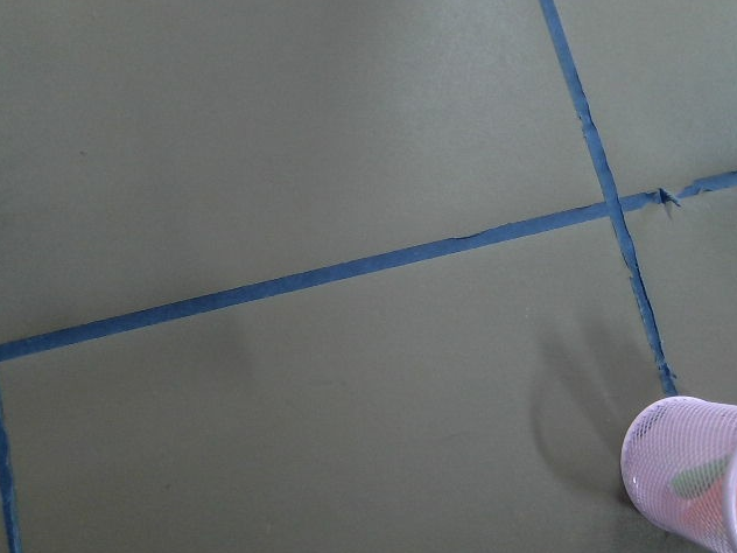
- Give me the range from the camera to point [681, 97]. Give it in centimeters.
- Around 37.1 centimeters.
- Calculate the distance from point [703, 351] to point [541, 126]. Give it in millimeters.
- roughly 179 millimeters
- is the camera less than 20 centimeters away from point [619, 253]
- Nope.
